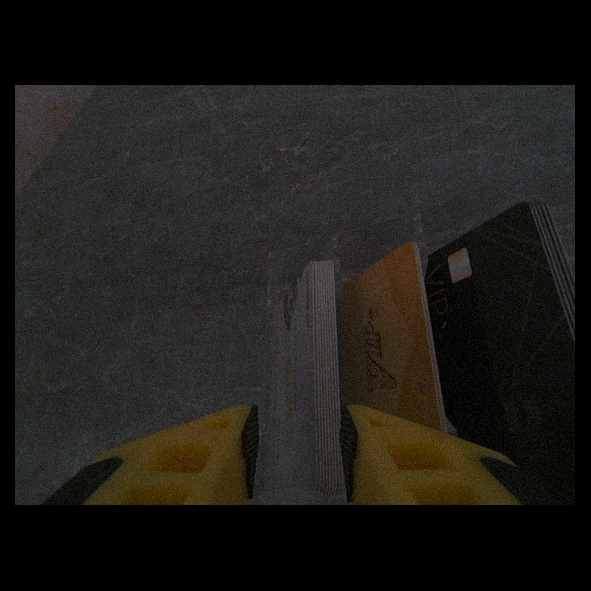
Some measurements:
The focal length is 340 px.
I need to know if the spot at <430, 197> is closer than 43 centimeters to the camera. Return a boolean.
True
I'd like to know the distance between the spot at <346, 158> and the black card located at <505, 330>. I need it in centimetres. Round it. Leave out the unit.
16
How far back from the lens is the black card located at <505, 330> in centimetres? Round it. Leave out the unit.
10
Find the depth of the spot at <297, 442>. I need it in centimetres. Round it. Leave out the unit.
13
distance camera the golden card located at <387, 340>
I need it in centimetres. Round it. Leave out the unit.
13
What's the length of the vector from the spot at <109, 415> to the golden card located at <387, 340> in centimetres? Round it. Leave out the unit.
18
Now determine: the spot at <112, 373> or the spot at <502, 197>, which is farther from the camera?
spot at <112, 373>
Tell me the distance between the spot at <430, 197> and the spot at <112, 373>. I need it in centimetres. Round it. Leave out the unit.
22
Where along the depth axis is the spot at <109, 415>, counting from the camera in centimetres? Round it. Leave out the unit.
21
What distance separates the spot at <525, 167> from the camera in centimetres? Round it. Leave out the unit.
18
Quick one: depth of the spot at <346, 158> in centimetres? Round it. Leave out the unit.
22
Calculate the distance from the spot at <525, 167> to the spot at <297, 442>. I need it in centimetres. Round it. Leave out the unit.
18
